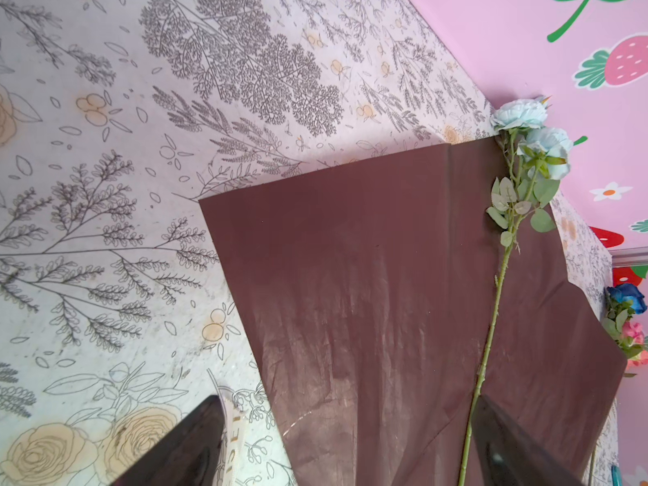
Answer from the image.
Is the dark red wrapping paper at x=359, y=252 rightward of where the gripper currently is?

Yes

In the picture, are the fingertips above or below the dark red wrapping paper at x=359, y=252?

Below

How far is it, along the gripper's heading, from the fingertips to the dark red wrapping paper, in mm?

165

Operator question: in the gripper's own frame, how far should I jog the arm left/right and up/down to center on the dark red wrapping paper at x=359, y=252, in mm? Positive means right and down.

[11, 25]

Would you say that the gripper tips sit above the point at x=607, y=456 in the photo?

Yes

